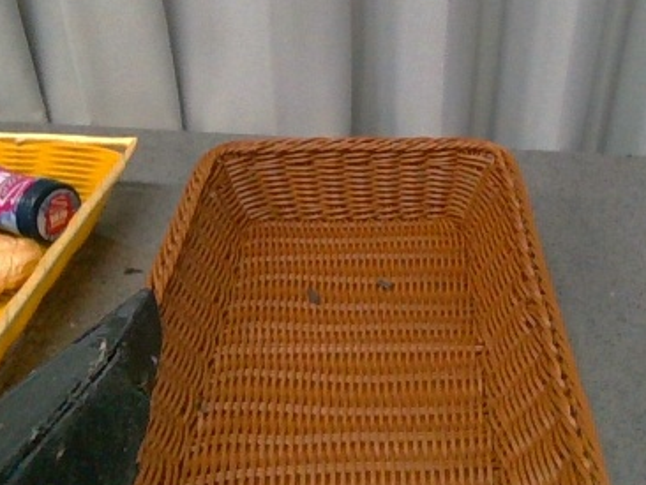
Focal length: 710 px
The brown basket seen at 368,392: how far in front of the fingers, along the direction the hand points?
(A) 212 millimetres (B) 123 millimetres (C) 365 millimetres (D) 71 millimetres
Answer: A
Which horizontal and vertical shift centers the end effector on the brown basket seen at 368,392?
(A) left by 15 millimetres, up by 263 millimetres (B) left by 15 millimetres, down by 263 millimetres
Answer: B
